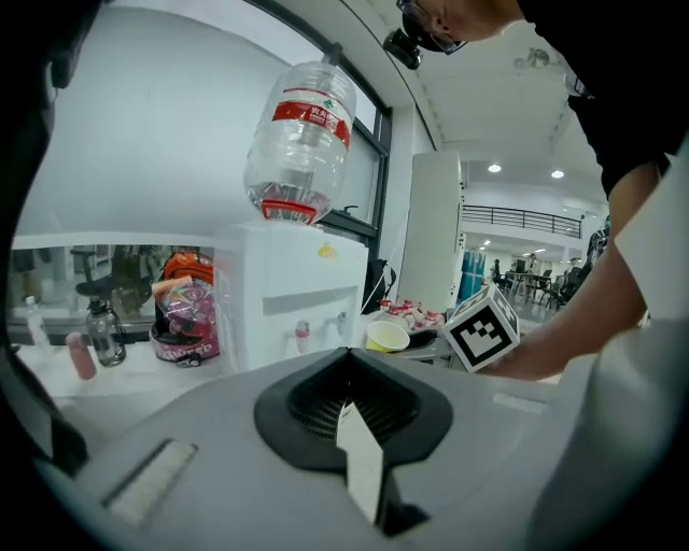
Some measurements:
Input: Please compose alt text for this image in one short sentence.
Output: A fisheye view of an indoor workspace shows a white water dispenser and a person reaching in from the right.
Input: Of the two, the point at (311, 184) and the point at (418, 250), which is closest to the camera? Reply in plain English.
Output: The closer one is the point at (311, 184).
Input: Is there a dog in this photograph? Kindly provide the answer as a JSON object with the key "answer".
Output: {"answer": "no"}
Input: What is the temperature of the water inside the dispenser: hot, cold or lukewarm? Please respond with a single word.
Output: Unknown
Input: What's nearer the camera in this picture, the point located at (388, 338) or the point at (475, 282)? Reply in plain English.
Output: The point located at (388, 338) sits closer.
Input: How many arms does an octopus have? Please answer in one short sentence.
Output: An octopus has eight arms.
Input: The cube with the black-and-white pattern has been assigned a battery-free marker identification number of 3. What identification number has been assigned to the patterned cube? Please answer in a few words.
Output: Identification number 3.
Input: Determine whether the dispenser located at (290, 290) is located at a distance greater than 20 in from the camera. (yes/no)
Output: No.
